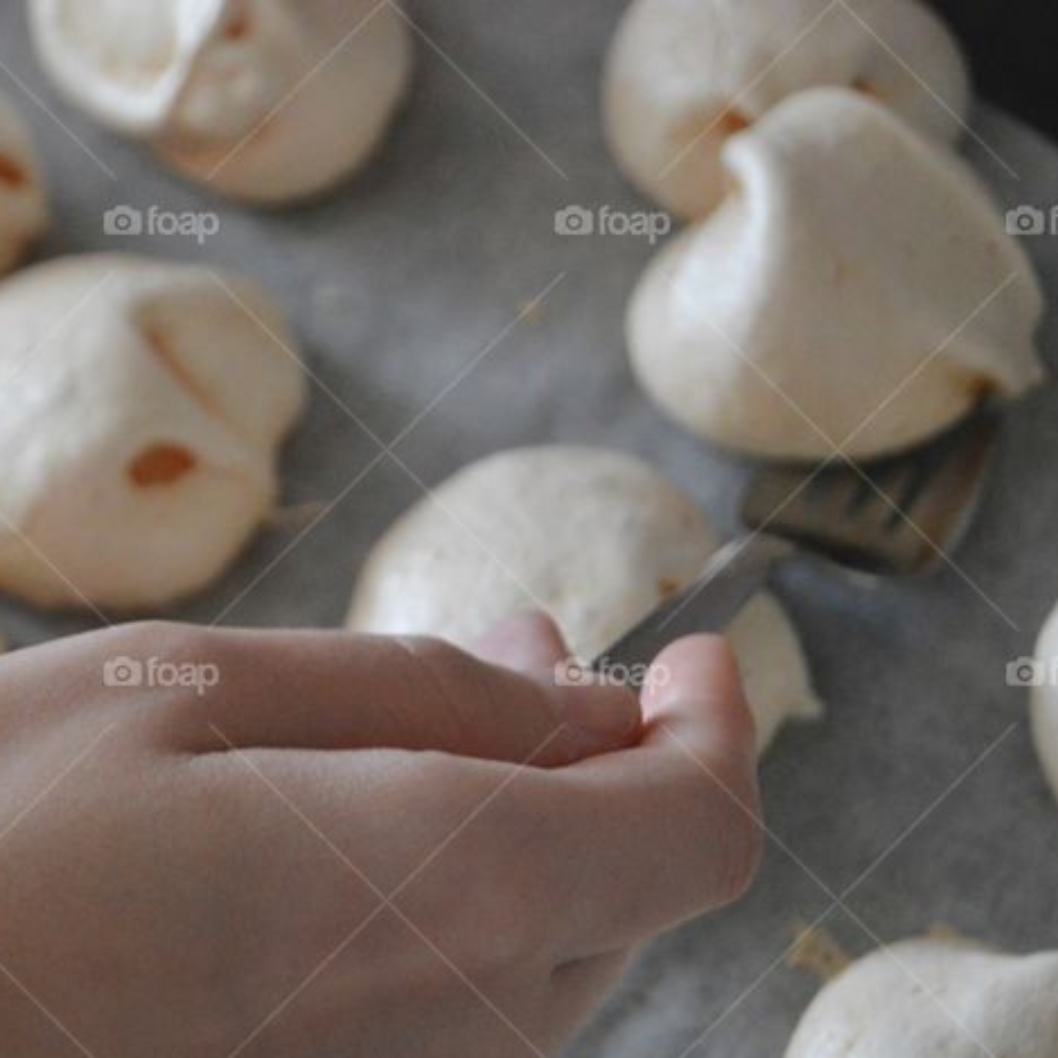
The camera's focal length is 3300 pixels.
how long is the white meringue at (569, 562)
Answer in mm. 60
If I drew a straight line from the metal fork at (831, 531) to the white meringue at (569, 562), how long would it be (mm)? 40
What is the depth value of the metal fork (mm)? 483
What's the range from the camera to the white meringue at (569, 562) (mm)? 479
